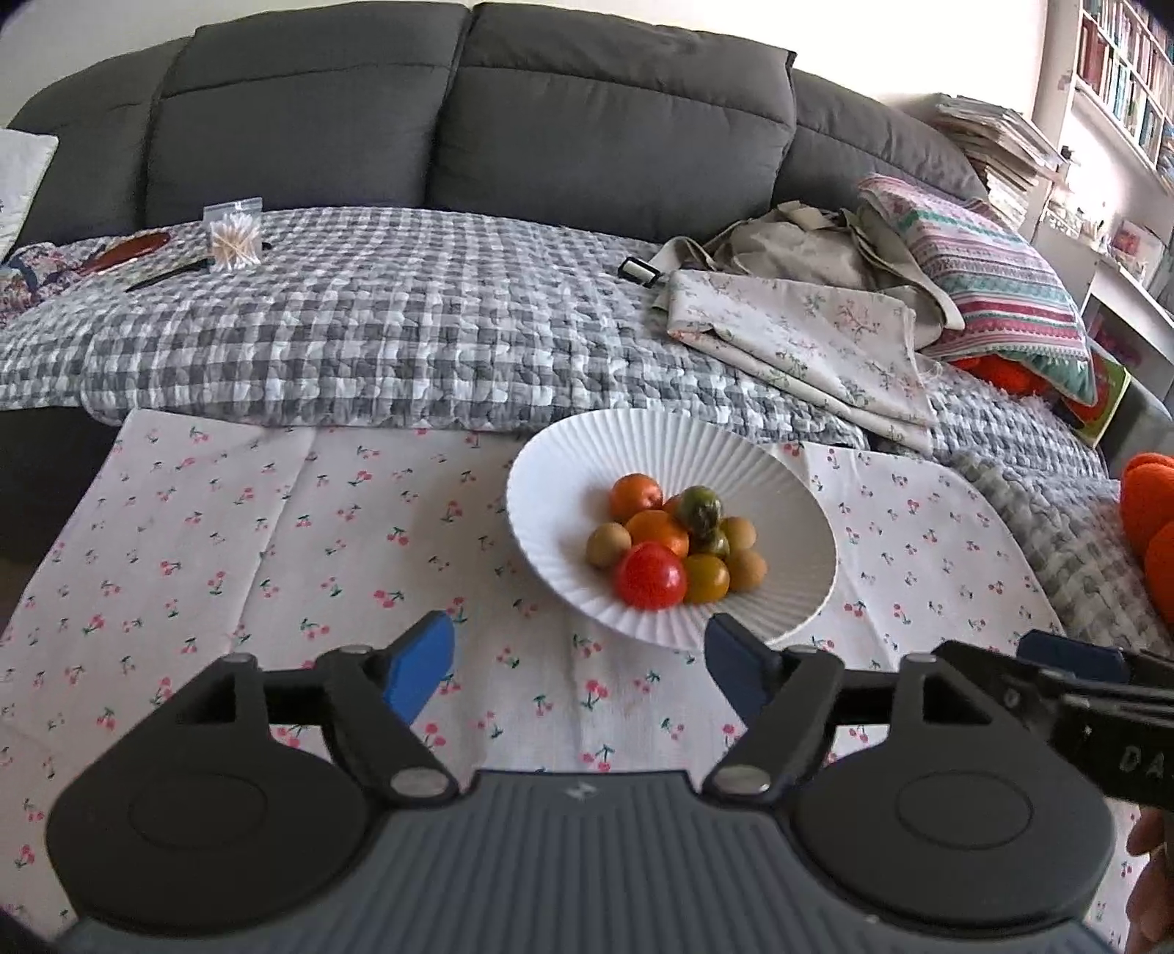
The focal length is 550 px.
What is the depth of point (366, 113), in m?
0.679
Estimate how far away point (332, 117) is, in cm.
66.8
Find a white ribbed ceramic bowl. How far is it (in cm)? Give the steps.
Location: (564, 475)
Endpoints: (508, 477), (833, 583)
Span in the image = √((833 - 508)² + (583 - 477)²) = 342 px
Physical span ≈ 20.5 cm
Distance = focal length × physical span / span in the image = 550 × 20.5 / 342 = 33.0 cm
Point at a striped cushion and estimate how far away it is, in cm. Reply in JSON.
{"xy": [1017, 310], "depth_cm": 51.9}
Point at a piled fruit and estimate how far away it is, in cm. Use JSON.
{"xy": [670, 551], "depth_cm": 28.6}
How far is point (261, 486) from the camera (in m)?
0.340
